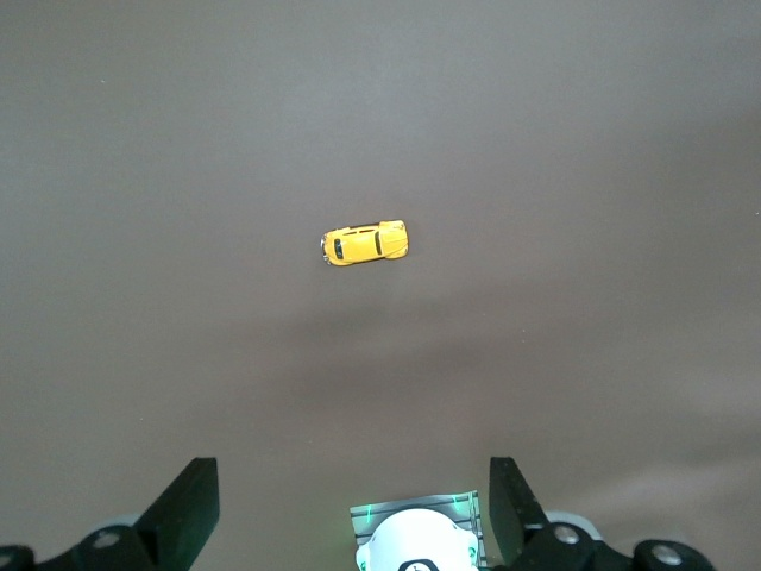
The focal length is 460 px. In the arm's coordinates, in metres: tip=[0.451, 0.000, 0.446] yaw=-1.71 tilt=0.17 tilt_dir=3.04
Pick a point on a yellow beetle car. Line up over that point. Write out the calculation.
Yellow beetle car: at (352, 244)
Where the gripper would land: (372, 252)
Gap right in the image ≈ -0.025 m
Gap up in the image ≈ 0.011 m
Image right, in the arm's axes = (cos(yaw), sin(yaw)) = (cos(-1.71), sin(-1.71)) = (-0.139, -0.990)
Image up, in the arm's axes = (-sin(yaw), cos(yaw)) = (0.990, -0.139)
Move = gap right × image right + gap up × image up = -0.025 × (-0.139, -0.990) + 0.011 × (0.990, -0.139) = (0.014, 0.023) m
Target = tip + move = (0.451, 0.000) + (0.014, 0.023) = (0.465, 0.023) m
Distance to move = √(0.014² + 0.023²) = 0.027 m
Lined up before moving (within 0.02 m)? 0.027 ≥ 0.02, so no
